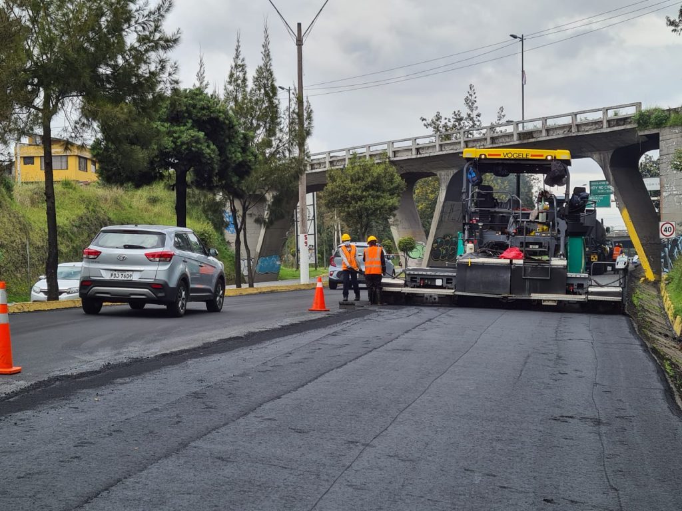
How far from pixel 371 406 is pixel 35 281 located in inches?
1044

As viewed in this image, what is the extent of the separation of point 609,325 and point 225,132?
18277 millimetres

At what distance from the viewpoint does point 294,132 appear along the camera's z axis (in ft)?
115

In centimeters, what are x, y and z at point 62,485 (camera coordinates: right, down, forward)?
(-157, 130, 477)

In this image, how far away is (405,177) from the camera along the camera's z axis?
54.9m

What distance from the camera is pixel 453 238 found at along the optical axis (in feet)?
165

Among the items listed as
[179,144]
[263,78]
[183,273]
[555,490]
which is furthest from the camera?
[263,78]

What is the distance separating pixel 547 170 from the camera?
770 inches

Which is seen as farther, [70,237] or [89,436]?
[70,237]

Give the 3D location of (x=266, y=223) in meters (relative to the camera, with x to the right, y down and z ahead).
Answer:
(-3.20, -1.38, 36.09)

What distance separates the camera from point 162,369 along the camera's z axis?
9.12 m

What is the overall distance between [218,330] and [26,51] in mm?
9993

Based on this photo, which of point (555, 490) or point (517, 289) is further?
point (517, 289)

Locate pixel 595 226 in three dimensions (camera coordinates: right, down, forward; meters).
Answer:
(6.07, -0.69, 20.20)

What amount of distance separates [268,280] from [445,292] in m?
40.7

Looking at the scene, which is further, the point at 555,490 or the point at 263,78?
the point at 263,78

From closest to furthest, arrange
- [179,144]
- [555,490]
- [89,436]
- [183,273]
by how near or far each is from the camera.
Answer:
[555,490]
[89,436]
[183,273]
[179,144]

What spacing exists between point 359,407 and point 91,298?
33.9ft

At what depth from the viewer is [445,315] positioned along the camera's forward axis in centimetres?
1691

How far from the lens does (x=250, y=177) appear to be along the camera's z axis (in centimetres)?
3278

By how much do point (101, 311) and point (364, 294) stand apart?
1096 centimetres

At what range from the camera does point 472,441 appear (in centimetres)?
608

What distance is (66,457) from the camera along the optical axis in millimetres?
5375
